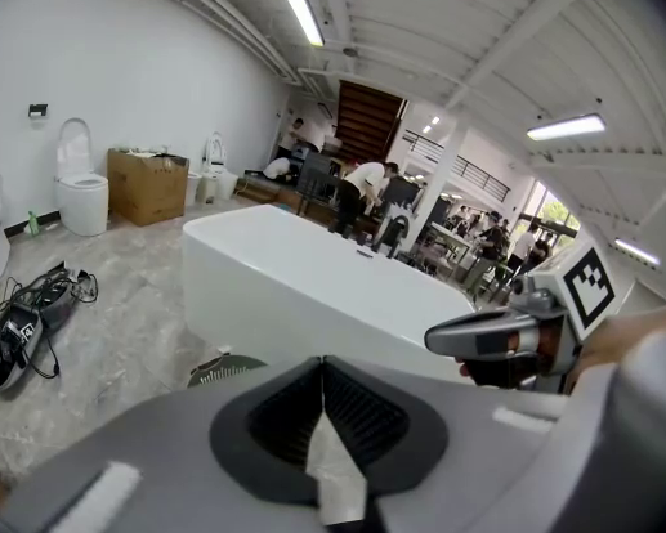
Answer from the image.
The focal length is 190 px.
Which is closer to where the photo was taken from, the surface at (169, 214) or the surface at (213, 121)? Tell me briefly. The surface at (169, 214) is closer to the camera.
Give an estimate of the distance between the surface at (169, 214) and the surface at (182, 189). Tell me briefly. Looks like 29cm.
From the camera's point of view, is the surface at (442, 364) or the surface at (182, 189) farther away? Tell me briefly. I think the surface at (182, 189).
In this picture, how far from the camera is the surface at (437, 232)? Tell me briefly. 334cm, roughly.
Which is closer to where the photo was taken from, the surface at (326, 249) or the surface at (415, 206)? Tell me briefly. It's the surface at (326, 249).
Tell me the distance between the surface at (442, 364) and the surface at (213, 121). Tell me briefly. I get 369cm.
